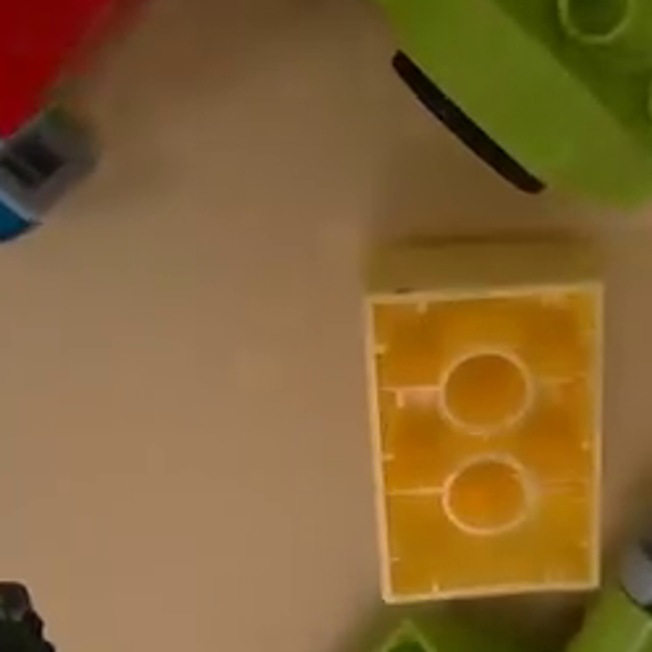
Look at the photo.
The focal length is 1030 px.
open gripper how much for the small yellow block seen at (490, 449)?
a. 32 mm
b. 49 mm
a. 32 mm
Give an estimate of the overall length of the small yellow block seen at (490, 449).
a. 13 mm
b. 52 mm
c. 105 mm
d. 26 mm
b. 52 mm
